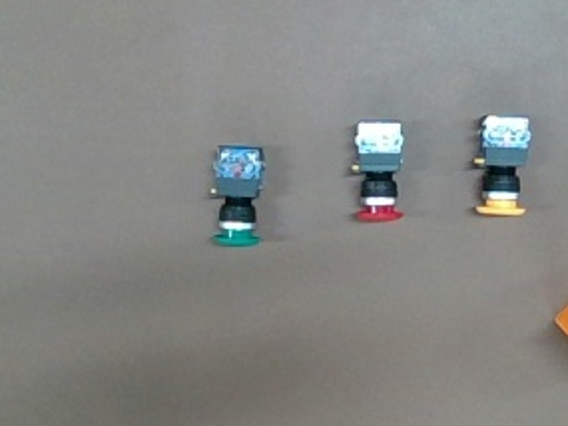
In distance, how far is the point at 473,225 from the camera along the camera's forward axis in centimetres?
62.4

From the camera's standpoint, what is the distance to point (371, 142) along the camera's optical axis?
60.0 cm

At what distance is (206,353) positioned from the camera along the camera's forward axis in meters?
0.660

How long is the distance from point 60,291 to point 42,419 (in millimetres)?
114

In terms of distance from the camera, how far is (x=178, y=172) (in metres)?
0.643

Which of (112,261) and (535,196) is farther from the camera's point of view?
(112,261)

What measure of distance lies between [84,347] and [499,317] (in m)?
0.350

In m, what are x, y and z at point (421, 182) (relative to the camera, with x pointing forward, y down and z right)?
(0.625, -0.025, 0.113)

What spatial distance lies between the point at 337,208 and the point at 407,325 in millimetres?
115

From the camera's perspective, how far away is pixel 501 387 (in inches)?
25.13

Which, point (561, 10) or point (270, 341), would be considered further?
point (270, 341)

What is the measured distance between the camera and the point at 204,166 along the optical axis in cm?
64.1

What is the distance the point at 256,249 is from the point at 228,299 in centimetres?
4.9

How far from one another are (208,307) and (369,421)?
168mm

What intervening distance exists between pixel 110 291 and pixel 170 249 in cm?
6.3

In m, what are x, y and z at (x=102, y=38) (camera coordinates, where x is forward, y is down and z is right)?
(0.636, -0.141, -0.145)

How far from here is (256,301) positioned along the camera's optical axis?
2.133 ft

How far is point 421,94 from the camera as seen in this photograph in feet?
2.023

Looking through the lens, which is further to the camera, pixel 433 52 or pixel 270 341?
pixel 270 341

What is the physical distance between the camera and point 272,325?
2.136 ft

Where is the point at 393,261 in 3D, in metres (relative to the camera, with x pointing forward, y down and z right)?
(0.635, 0.041, 0.092)
